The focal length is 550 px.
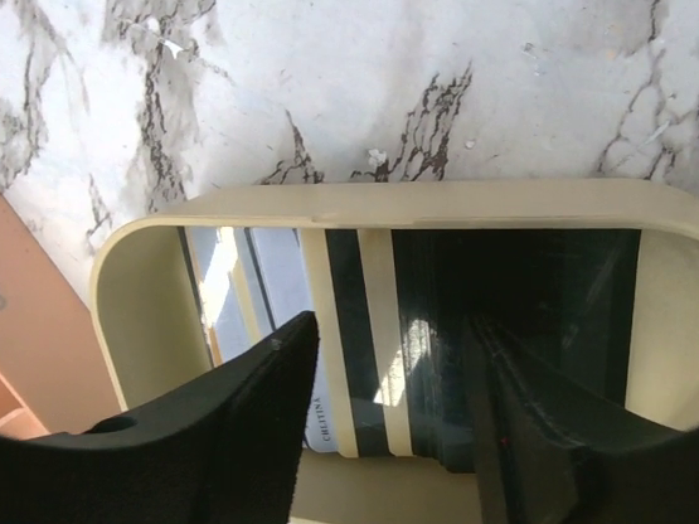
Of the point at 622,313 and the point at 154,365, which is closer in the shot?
the point at 622,313

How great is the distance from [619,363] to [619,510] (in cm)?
11.5

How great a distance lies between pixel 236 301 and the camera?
7.33 inches

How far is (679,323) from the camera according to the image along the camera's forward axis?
144 millimetres

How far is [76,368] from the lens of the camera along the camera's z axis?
232 mm

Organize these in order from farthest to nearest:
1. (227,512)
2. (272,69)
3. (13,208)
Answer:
(13,208) → (272,69) → (227,512)

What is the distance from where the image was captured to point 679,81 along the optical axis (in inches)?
4.90

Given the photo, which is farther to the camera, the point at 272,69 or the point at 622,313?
the point at 272,69

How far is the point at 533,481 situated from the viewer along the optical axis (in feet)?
0.225

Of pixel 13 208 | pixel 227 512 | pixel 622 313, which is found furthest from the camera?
pixel 13 208

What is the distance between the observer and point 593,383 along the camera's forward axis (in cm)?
15.5

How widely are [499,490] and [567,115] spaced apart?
0.315ft

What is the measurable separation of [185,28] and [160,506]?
0.509ft

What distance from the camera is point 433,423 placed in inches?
6.89

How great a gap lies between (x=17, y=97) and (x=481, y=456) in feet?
0.683

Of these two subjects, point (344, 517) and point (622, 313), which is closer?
point (622, 313)

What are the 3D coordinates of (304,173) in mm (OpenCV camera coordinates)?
(-14, -29, 178)

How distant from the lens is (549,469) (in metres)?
0.061

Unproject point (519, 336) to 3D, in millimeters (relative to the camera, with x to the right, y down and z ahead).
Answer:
(50, 22, 155)

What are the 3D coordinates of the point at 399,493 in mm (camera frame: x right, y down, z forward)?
(16, 73, 172)

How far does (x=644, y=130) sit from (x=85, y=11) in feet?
0.586

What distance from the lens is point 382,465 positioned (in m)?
0.184
